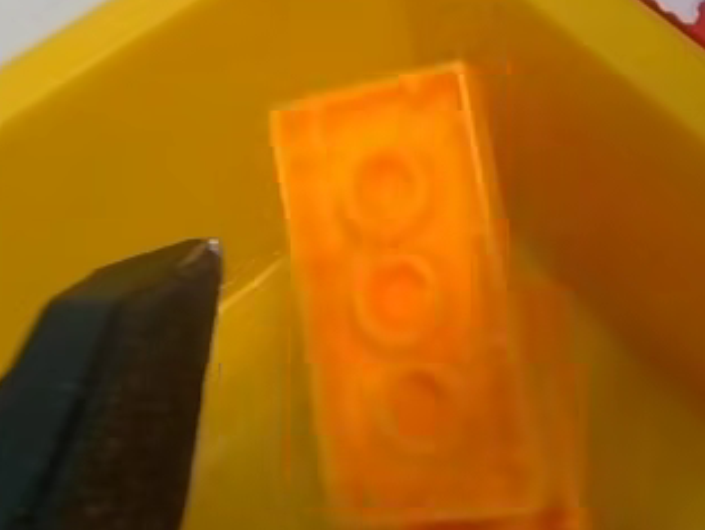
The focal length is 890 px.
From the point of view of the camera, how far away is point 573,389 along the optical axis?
0.15 metres

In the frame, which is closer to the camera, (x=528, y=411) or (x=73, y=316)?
(x=73, y=316)

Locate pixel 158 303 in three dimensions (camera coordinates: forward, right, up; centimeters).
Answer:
(8.4, -1.7, -0.3)

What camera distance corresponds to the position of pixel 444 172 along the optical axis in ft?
0.41

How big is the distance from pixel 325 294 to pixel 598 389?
0.191 feet

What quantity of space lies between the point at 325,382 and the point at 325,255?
0.02 m

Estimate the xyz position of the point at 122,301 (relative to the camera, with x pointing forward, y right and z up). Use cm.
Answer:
(8.0, -2.0, -0.3)

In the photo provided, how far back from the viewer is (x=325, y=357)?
0.421ft

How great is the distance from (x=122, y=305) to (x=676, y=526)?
10.7cm

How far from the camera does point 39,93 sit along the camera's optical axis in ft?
0.41

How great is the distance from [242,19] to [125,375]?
7.5 cm

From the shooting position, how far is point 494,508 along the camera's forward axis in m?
0.12

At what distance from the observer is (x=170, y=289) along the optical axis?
87mm

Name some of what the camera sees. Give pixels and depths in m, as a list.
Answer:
- block (415, 321): 0.124 m

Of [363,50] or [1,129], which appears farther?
[363,50]

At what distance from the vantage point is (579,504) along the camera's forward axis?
0.13 metres

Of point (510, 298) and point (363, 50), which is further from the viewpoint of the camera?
point (363, 50)

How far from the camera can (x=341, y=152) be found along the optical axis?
0.13 m
